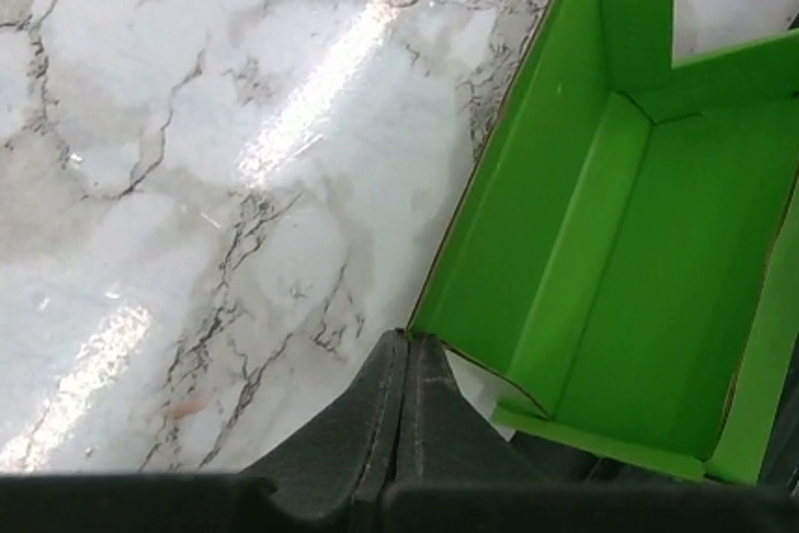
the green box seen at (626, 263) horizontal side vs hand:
right
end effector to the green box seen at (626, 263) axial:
6.8 cm
